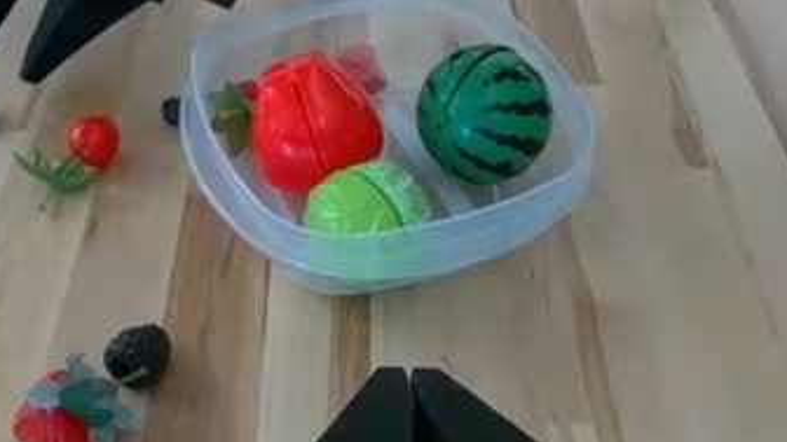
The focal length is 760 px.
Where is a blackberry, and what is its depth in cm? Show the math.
Location: (137, 351)
Edge pixels: (104, 356), (169, 356)
Size in pixels = 169 − 104 = 65 px
True size ≈ 2.6 cm
Distance = focal length × true size / size in pixels = 760 × 2.6 / 65 = 30.4 cm
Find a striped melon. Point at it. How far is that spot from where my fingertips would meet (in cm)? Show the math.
Where the fingertips would meet: pixel (423, 408), depth ≈ 11.0 cm
Striped melon: pixel (486, 111), depth ≈ 31.9 cm
Ahead = object depth − fingertip depth = 31.9 − 11.0 = 20.9 cm
Right of the fingertips ≈ 4.6 cm
Down from the fingertips ≈ -8.9 cm
Distance = √(ahead² + right² + down²) = √(20.9² + 4.6² + (-8.9)²) = 23.2 cm
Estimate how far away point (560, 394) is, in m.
0.308
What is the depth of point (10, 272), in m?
0.335
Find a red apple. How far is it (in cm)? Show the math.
Location: (312, 118)
Edge pixels: (251, 148), (361, 91)
Size in pixels = √((361 − 251)² + (148 − 91)²) = 124 px
True size ≈ 5.5 cm
Distance = focal length × true size / size in pixels = 760 × 5.5 / 124 = 33.7 cm
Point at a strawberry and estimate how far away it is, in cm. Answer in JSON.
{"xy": [62, 422], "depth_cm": 27.4}
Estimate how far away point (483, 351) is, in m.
0.319
